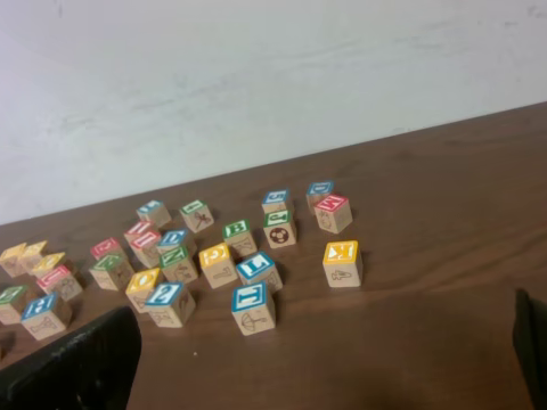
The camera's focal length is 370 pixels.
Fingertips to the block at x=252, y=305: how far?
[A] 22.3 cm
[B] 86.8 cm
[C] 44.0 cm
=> [A]
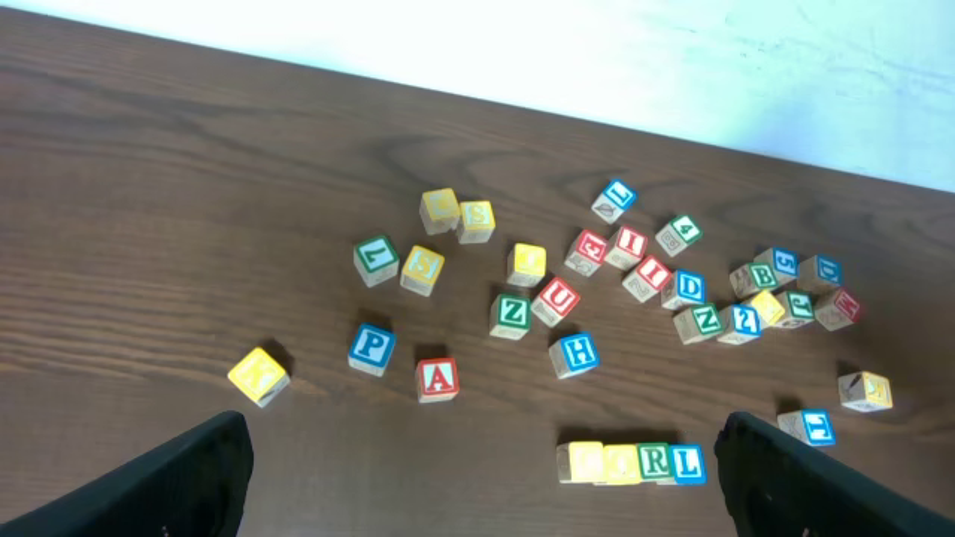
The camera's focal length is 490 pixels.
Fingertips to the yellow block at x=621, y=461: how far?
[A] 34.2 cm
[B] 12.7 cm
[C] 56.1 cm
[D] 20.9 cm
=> [A]
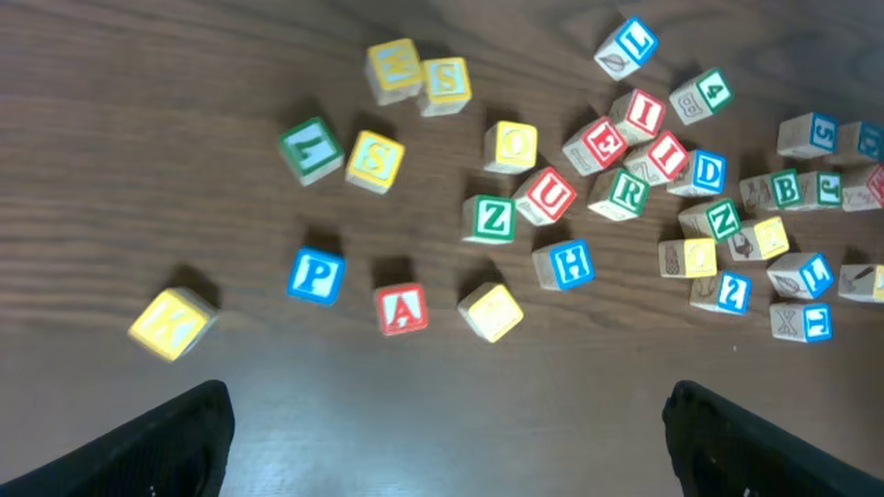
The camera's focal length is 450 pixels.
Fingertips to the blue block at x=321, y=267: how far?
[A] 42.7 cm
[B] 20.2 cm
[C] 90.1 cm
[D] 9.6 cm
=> [B]
